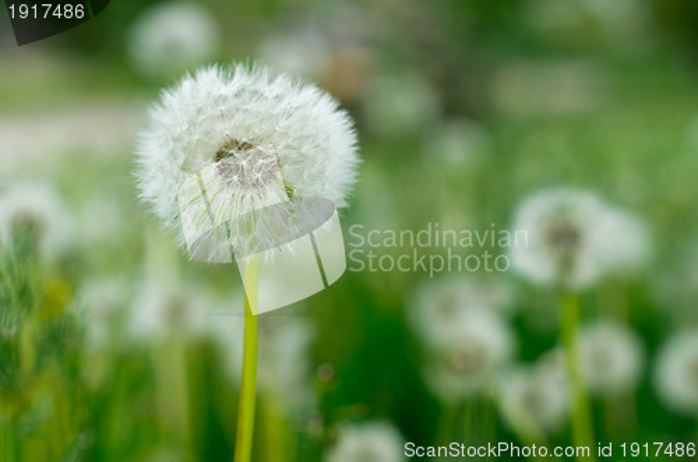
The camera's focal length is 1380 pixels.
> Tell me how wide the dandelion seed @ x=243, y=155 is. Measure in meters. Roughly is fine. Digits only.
0.04
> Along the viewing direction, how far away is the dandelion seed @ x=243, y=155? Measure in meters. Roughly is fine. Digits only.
0.28
